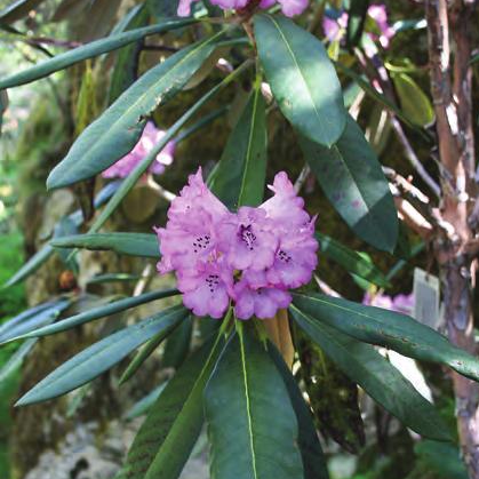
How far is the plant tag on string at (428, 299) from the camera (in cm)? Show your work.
Edge pixels: (426, 271), (426, 325)
Actual size ≈ 7.0 cm
Size in the image = 325 − 271 = 54 px
Focal length ≈ 880 px
Depth = focal length × actual size / size in the image = 880 × 7.0 / 54 = 114.1 cm
